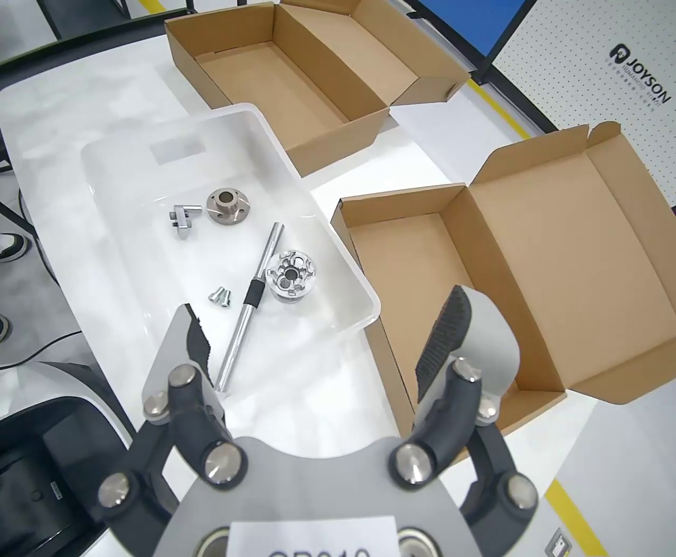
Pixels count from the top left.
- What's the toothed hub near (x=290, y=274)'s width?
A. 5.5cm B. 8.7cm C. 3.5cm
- A. 5.5cm
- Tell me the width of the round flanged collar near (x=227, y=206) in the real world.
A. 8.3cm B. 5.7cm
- B. 5.7cm
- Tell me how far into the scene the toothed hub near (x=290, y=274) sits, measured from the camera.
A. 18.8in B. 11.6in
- B. 11.6in
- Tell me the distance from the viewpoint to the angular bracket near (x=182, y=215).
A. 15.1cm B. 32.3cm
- B. 32.3cm
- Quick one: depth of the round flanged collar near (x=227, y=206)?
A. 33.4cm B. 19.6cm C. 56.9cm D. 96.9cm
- A. 33.4cm
